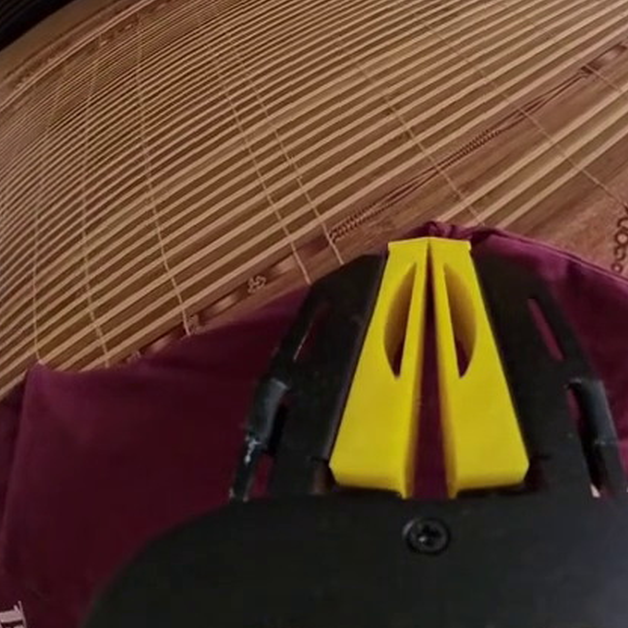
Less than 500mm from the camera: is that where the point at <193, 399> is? Yes.
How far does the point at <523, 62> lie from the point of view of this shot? Approx. 25.1cm.
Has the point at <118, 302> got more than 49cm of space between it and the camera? No.
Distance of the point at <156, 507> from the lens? Approx. 24.4cm.
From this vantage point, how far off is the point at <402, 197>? Approx. 25.6cm.
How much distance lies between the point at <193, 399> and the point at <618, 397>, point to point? Approx. 22.8cm.
